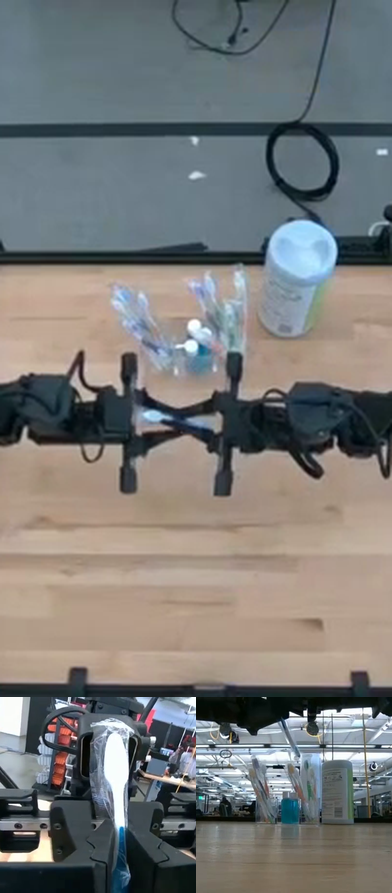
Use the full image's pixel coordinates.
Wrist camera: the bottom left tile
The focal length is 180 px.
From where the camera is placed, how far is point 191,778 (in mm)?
2373

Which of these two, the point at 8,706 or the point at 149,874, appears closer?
the point at 149,874

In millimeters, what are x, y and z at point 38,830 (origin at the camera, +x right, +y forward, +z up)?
(-50, 149, -30)

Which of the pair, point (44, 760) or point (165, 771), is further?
point (44, 760)

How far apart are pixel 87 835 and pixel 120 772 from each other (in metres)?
0.049

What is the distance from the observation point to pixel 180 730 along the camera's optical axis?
4500mm

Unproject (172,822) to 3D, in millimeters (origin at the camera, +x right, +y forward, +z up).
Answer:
(67, 156, -24)

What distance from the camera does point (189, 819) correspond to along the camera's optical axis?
0.525 ft

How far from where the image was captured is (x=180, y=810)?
159mm

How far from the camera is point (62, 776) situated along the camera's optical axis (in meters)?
2.539

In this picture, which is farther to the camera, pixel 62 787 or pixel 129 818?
pixel 62 787

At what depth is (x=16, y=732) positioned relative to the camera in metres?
4.353

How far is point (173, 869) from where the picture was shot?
0.047 m

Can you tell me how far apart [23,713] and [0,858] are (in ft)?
15.479

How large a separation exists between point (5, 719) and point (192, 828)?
16.626 feet

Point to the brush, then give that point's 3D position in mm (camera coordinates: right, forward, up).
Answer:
[113, 762], at (10, 116, 22)

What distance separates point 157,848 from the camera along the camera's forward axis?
67mm
